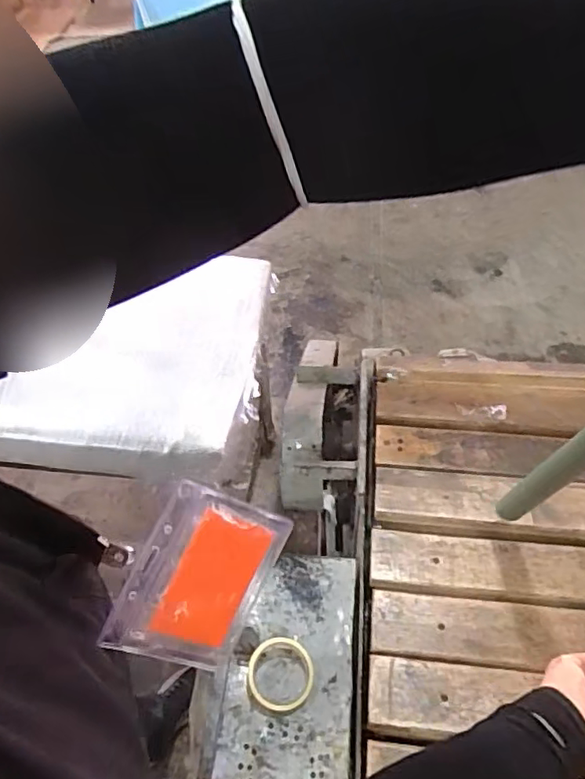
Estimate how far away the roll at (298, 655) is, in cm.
82.7
